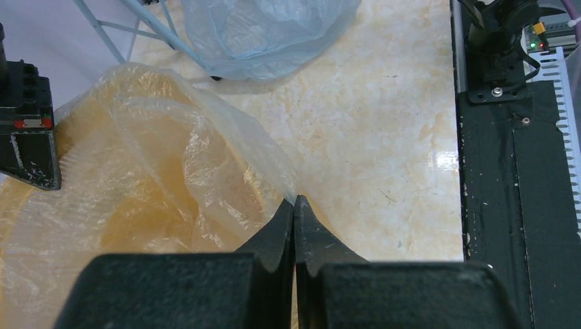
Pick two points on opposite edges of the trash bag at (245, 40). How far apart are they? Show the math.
True size ≈ 26.1 cm
Endpoints: (190, 40), (335, 40)
Apparent size = 335 − 190 = 145 px
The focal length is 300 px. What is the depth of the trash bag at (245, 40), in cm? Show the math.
Depth = focal length × true size / apparent size = 300 × 26.1 / 145 = 54.0 cm
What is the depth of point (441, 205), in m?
0.403
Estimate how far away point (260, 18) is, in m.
0.497
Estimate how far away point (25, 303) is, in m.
0.241
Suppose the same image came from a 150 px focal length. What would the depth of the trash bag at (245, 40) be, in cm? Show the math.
Depth = focal length × true size / apparent size = 150 × 26.1 / 145 = 27.0 cm
